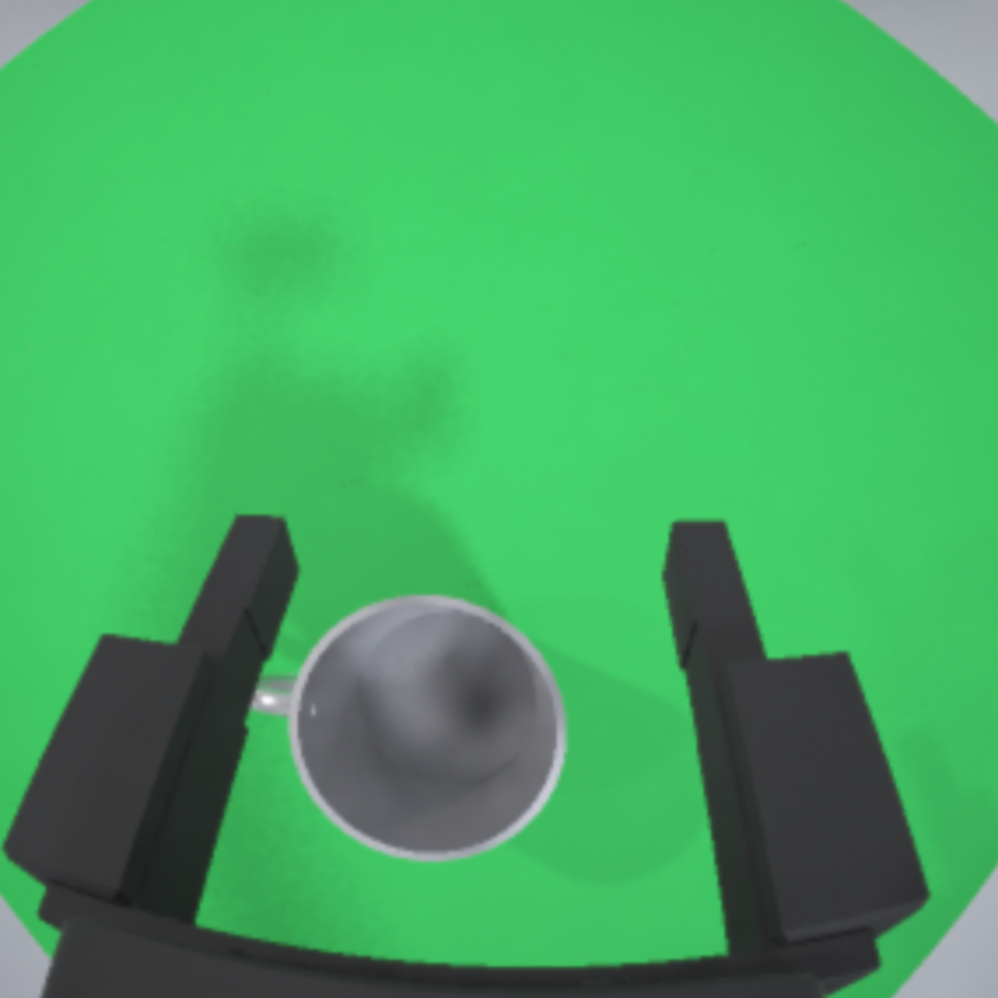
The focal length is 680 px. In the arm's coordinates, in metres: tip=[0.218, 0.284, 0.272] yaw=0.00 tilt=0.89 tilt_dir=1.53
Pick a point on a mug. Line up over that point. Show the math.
Mug: at (425, 726)
Going straight down, the gripper lands at: (485, 599)
Gap right in the image: about -0.029 m
Gap up in the image: about -0.064 m
Image right, in the arm's axes = (cos(yaw), sin(yaw)) = (cos(0.00), sin(0.00)) = (1.000, 0.000)
Image up, in the arm's axes = (-sin(yaw), cos(yaw)) = (0.000, 1.000)
Move = gap right * image right + gap up * image up = -0.029 * (1.000, 0.000) + (-0.064) * (0.000, 1.000) = (-0.029, -0.064) m
Goal = tip + move = (0.218, 0.284) + (-0.029, -0.064) = (0.189, 0.220) m
Length of the move = sqrt((-0.029)^2 + (-0.064)^2) = 0.070 m
Lined up before the move (within 0.02 m)? 0.070 >= 0.02, so no
